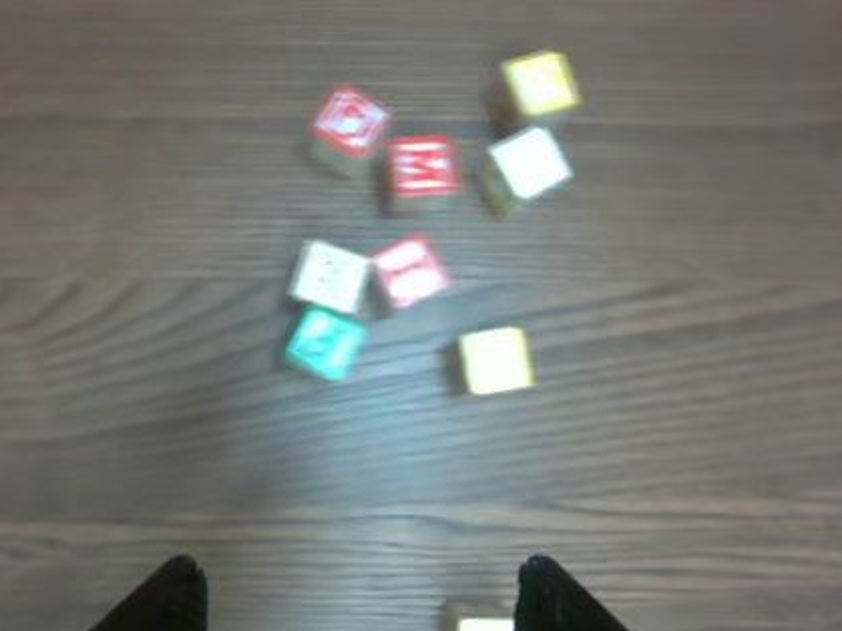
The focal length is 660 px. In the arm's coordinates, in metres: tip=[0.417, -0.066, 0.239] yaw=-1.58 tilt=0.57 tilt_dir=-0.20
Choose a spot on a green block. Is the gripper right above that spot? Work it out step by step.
Green block: pixel (330, 338)
Spot straight below the gripper: (291, 475)
Offset right in the picture ≈ 0.016 m
Offset up in the picture ≈ 0.068 m
Picture right, in the arm's axes = (cos(yaw), sin(yaw)) = (cos(-1.58), sin(-1.58)) = (-0.009, -1.000)
Picture up, in the arm's axes = (-sin(yaw), cos(yaw)) = (1.000, -0.009)
Move = offset right × picture right + offset up × picture up = 0.016 × (-0.009, -1.000) + 0.068 × (1.000, -0.009) = (0.068, -0.017) m
Goal = tip + move = (0.417, -0.066) + (0.068, -0.017) = (0.485, -0.083) m
Length of the move = √(0.068² + (-0.017)²) = 0.070 m
Lined up (within 0.02 m)? 0.070 ≥ 0.02, so no
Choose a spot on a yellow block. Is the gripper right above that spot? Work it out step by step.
Yellow block: pixel (539, 75)
Spot straight below the gripper: (291, 475)
Offset right in the picture ≈ 0.123 m
Offset up in the picture ≈ 0.208 m
Picture right, in the arm's axes = (cos(yaw), sin(yaw)) = (cos(-1.58), sin(-1.58)) = (-0.009, -1.000)
Picture up, in the arm's axes = (-sin(yaw), cos(yaw)) = (1.000, -0.009)
Move = offset right × picture right + offset up × picture up = 0.123 × (-0.009, -1.000) + 0.208 × (1.000, -0.009) = (0.207, -0.125) m
Goal = tip + move = (0.417, -0.066) + (0.207, -0.125) = (0.624, -0.191) m
Length of the move = √(0.207² + (-0.125)²) = 0.242 m
Lined up (within 0.02 m)? 0.242 ≥ 0.02, so no
